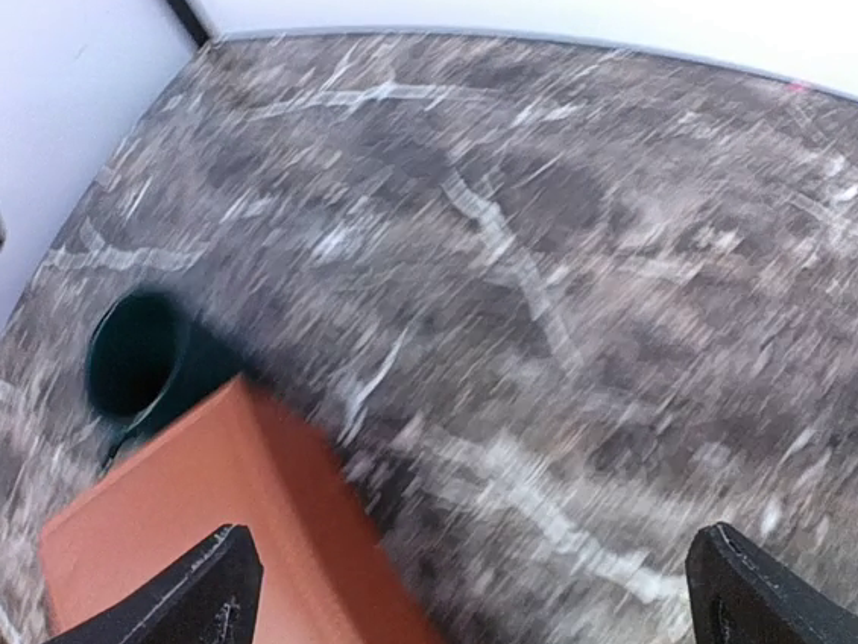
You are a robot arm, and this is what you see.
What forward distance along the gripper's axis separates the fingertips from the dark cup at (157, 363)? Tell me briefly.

186 millimeters along the approach axis.

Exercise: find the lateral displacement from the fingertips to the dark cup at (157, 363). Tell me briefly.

It comes to 207 millimeters left.

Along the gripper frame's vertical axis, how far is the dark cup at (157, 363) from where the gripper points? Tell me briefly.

The gripper should go 80 millimeters down.

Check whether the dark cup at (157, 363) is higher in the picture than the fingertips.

Yes.

